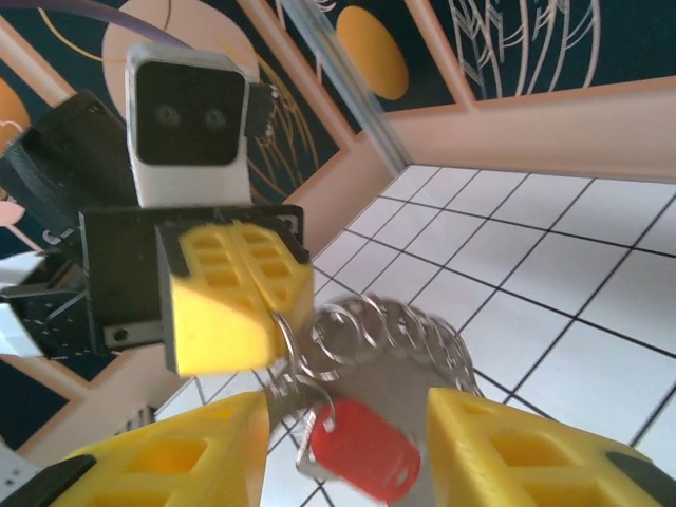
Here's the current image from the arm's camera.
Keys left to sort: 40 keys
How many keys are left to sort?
40 keys
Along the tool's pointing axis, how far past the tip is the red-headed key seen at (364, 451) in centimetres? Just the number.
1.7
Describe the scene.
A robot arm with yellow fingertips holds up a metal ring with a red tag hanging from it, next to a coil of metal rings. Below is a white surface with a black grid, and behind it are dark panels with plant-like and rounded designs. Another pair of yellow fingers shows at the bottom edge.
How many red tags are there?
There is one red tag.
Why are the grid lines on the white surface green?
The grid lines on the white surface are black, not green.
